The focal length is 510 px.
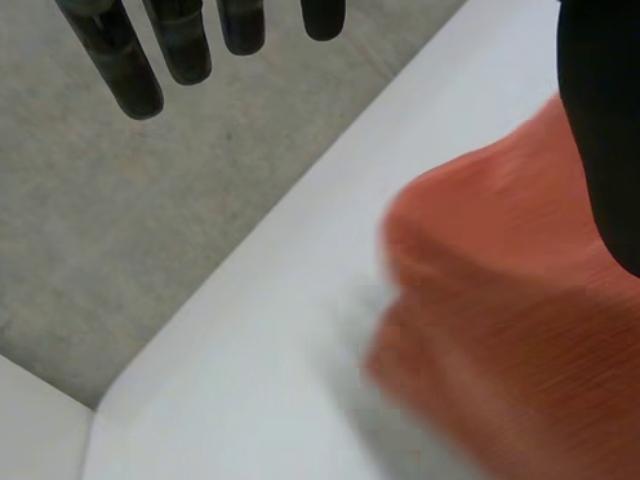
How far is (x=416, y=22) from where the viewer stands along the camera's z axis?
0.66 m

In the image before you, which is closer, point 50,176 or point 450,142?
point 450,142

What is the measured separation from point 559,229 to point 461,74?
0.976 ft

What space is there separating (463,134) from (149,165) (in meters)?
0.37

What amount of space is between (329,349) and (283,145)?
14.74 inches

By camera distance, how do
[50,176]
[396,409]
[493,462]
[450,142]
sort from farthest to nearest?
[50,176] → [450,142] → [396,409] → [493,462]

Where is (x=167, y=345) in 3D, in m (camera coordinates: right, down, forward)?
(-0.170, 0.117, 0.575)

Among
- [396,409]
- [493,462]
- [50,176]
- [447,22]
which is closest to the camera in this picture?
[493,462]

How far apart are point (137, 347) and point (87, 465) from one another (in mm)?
155

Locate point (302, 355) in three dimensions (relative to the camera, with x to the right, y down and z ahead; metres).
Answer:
(-0.011, 0.076, 0.338)

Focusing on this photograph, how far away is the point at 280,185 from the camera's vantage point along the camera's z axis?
0.65 meters

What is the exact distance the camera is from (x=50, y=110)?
553mm

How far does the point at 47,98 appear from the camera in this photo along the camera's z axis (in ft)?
1.80

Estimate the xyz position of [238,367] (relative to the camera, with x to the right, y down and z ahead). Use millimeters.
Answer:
(-63, 99, 399)

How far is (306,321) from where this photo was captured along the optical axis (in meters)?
0.37

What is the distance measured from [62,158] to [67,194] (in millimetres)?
40

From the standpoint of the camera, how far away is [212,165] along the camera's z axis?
24.32 inches

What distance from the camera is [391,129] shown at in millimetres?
523

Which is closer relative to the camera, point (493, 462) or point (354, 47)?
point (493, 462)

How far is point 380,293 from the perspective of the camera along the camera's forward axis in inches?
12.58

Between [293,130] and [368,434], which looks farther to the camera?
[293,130]

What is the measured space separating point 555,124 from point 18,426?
546 mm

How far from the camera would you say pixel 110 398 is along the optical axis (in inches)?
23.72
